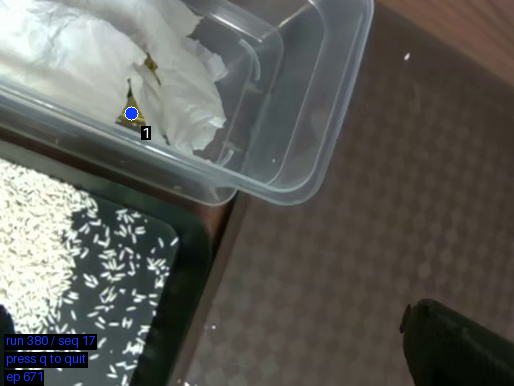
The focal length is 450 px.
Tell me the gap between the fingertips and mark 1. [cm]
16.9 cm

